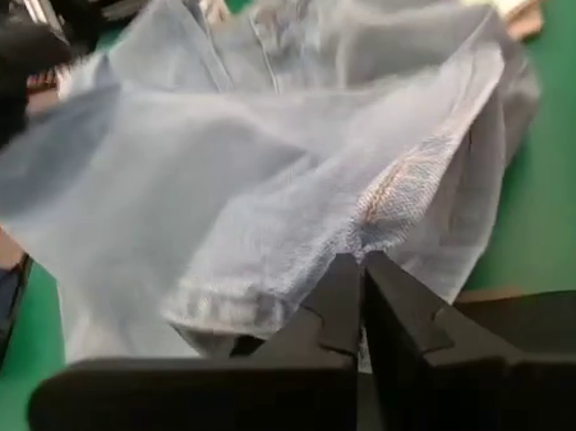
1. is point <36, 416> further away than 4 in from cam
No.
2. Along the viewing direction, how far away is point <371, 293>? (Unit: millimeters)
Somewhere near 86 mm.
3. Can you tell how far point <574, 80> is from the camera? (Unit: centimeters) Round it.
About 28 cm from the camera.
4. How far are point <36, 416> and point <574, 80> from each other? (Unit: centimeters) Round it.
Around 35 cm, point to point.
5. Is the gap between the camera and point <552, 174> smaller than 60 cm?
Yes.
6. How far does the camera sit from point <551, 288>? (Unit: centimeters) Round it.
Maybe 24 cm.
